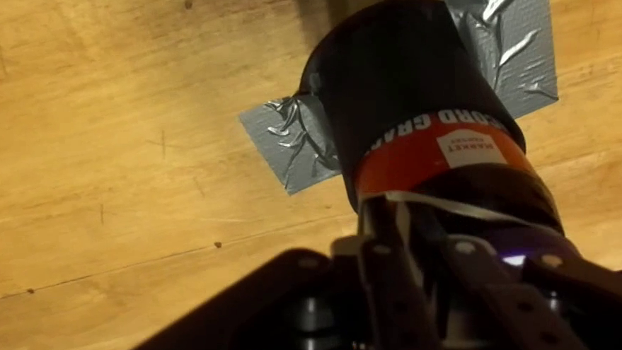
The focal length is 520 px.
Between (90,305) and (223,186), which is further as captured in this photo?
(90,305)

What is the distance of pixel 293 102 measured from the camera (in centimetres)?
27.4

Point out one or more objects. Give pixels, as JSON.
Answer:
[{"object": "pale band", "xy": [473, 209]}]

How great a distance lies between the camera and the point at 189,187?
12.17 inches

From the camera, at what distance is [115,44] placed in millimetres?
238

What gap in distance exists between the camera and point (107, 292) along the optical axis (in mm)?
369

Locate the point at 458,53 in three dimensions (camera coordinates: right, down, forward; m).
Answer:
(0.068, -0.056, 0.239)

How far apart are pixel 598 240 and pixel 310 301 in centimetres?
36.5

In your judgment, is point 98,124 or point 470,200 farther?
point 98,124

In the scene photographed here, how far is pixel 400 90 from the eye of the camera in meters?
0.213

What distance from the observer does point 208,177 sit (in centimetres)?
30.5

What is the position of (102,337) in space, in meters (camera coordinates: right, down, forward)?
(-0.163, 0.127, 0.406)

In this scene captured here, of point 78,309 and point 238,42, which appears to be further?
point 78,309

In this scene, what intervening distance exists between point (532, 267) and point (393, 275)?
34 mm

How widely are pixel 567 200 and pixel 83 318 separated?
1.176 ft

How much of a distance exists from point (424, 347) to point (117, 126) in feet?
0.742

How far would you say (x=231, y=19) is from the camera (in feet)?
0.776

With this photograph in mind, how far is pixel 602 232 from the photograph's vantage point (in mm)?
400
